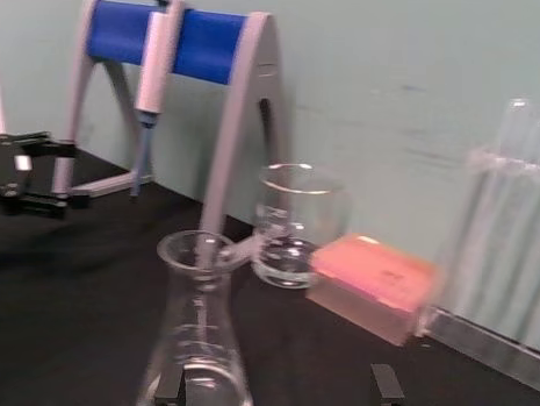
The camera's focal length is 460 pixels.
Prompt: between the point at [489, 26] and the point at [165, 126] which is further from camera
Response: I think the point at [165, 126].

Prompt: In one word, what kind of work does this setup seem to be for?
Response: Pipetting

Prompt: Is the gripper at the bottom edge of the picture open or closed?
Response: The gripper is open, with its two fingertips well apart.

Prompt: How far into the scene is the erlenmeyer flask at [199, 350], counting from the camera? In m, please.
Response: Maybe 0.271 metres.

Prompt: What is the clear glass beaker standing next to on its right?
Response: It is next to a box with an orange-pink lid.

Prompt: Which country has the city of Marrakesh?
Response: Morocco

